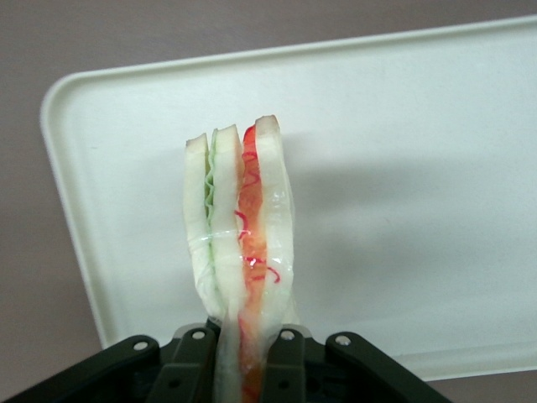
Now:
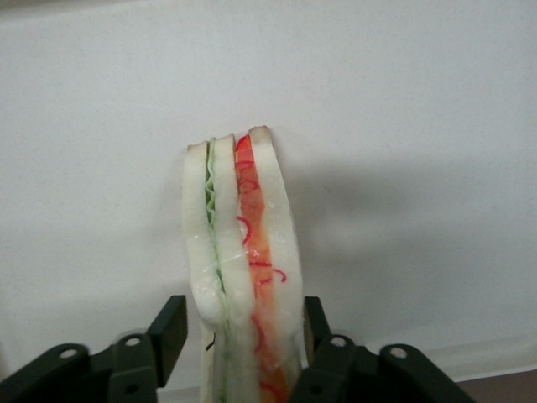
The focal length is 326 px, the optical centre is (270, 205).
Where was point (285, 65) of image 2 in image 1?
[364, 123]
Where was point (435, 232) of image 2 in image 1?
[468, 256]
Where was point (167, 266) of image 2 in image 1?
hidden
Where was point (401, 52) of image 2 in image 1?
[455, 117]
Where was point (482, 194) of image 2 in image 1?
[508, 228]
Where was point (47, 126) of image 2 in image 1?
[173, 160]
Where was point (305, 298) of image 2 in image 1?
on the gripper
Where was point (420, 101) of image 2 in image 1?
[466, 155]
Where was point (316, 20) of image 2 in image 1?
[391, 90]
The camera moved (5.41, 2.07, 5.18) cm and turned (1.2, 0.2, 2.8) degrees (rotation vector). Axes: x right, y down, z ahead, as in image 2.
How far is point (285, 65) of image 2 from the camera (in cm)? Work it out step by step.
Same point in image 1: (364, 123)
Lens distortion: small
Without the rotation = (364, 123) rotated by (-1.2, -0.2, -2.8) degrees = (358, 126)
Parallax in x = 358 - 285 = 73 px
Pixels from centre = 358 - 270 = 88 px
Depth = (focal length * move right - pixels from centre * move ahead) / parallax = (326 * 5.41 - 88 * 5.18) / 73 = (1763.66 - 455.84) / 73 = 1307.82 / 73 = 17.9 cm
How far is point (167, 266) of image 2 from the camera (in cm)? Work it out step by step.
Same point in image 1: hidden, so can't triangulate
Depth: about 20.2 cm
